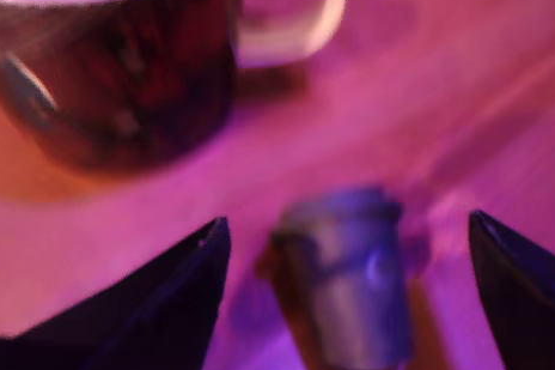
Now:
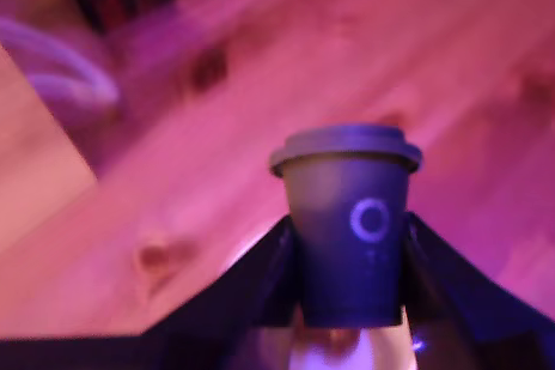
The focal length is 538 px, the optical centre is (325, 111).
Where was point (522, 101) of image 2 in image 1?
out of view
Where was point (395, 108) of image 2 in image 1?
out of view
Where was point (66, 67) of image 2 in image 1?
out of view
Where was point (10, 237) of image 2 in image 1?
out of view
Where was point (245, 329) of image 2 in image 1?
on the gripper
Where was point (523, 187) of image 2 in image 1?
out of view
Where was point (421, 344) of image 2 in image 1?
on the gripper
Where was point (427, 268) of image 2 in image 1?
on the gripper
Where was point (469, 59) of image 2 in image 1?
out of view
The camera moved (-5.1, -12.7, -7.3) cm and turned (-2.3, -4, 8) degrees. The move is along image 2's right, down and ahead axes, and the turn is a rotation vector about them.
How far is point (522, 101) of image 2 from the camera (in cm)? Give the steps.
Same point in image 1: out of view, so can't triangulate
Depth by eye ≈ 34.8 cm
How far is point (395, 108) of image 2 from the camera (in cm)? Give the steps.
Same point in image 1: out of view, so can't triangulate
Depth by eye ≈ 34.7 cm
